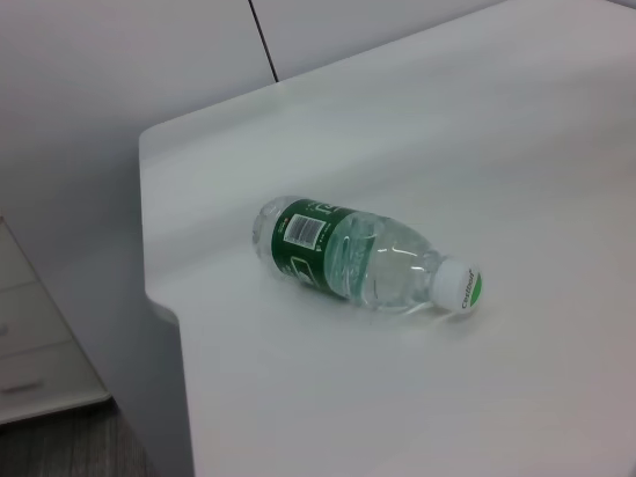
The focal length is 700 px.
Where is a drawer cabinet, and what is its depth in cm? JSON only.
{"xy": [8, 345], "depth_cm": 147.5}
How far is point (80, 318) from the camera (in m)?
1.022
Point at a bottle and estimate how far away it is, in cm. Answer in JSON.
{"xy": [360, 259], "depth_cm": 45.5}
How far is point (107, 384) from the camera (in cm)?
108.8
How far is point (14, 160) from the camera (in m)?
0.887
